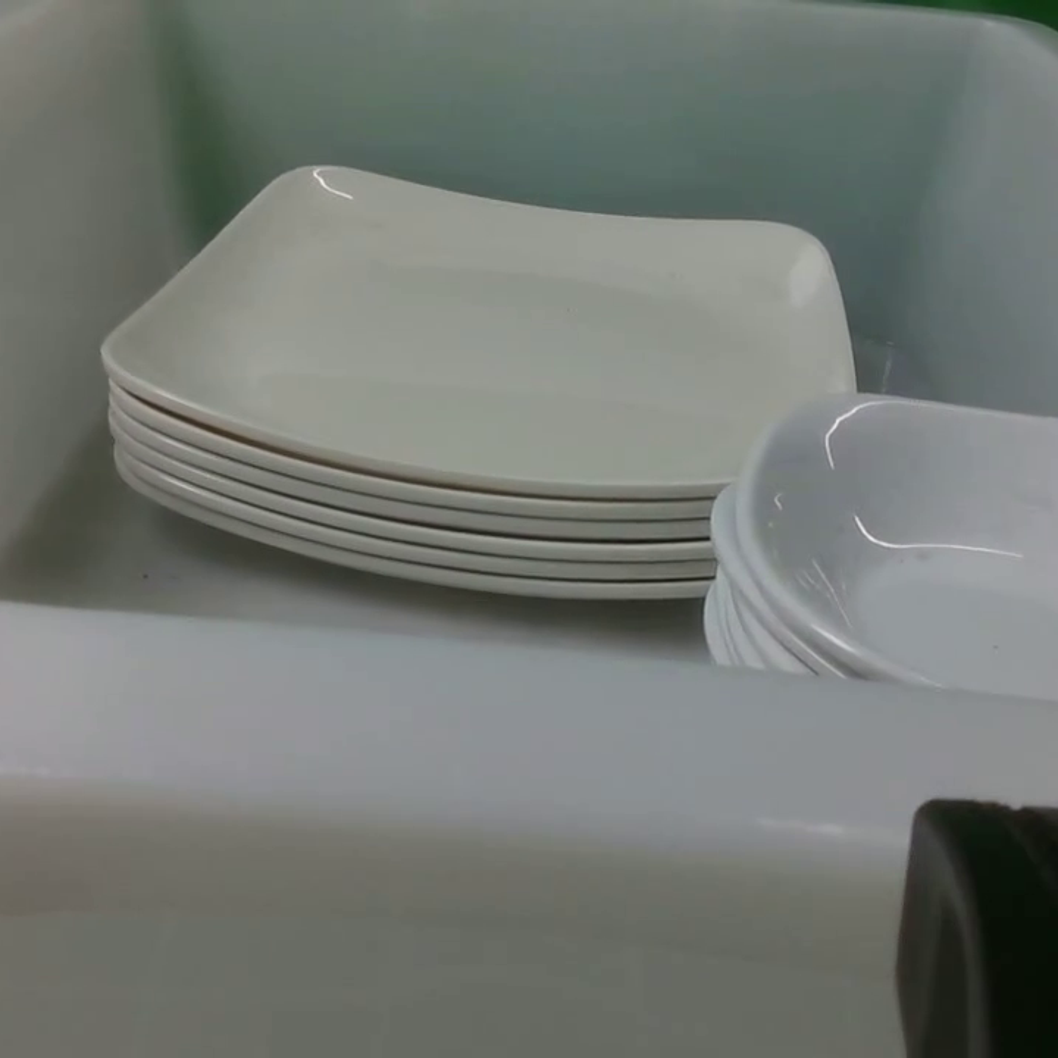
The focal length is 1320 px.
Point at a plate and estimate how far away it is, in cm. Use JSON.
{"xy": [431, 335], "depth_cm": 49.0}
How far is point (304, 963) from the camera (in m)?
0.15
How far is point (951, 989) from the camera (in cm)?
8.6
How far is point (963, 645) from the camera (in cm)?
27.6
